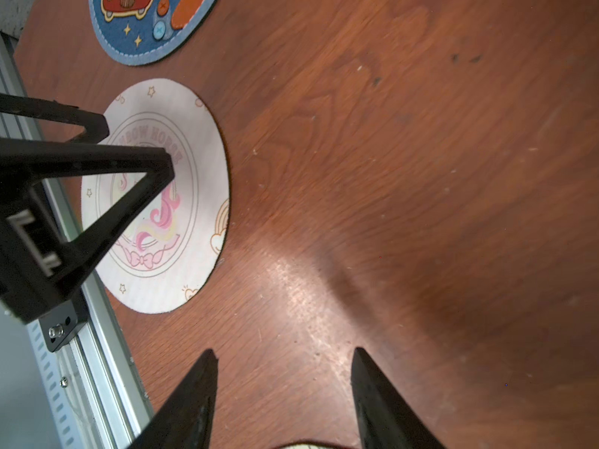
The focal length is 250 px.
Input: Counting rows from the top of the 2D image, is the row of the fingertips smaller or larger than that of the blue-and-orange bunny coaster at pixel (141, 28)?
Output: Larger
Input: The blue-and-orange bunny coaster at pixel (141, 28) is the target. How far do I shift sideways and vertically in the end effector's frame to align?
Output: Left by 4.5 in, then up by 4.9 in
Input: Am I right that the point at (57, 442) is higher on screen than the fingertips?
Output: No
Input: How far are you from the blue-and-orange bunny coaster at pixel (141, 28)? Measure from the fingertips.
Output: About 9.6 in
